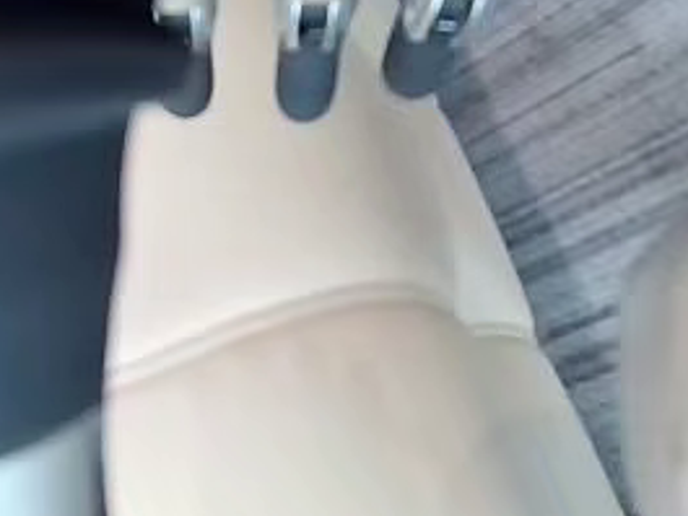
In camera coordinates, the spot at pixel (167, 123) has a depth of 34 cm.
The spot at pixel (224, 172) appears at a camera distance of 34 cm.
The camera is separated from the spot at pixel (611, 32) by 64 cm.
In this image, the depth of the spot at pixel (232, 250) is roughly 32 cm.
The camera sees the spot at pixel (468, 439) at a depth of 34 cm.
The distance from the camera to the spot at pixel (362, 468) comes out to 30 cm.
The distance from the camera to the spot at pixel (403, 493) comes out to 30 cm.
